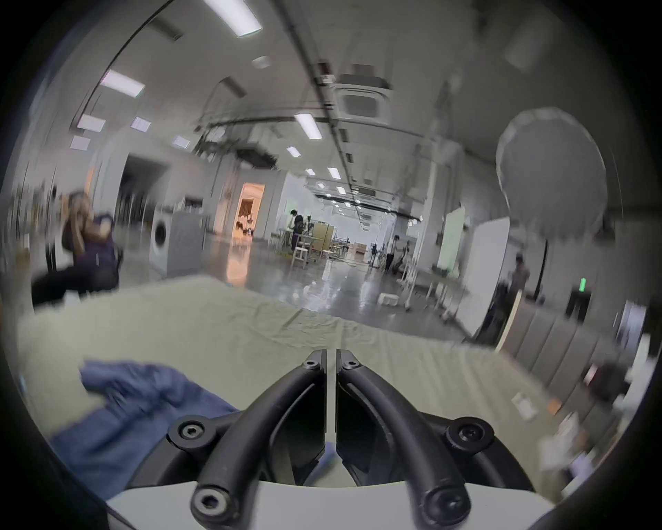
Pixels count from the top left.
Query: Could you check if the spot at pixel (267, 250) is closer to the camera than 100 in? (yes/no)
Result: no
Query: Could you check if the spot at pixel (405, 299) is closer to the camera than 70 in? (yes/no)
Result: no
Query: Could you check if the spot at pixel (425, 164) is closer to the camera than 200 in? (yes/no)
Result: no
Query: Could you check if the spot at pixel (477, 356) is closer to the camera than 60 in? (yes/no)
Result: yes
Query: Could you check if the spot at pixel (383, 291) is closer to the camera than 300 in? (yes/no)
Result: yes
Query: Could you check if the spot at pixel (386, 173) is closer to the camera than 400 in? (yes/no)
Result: yes
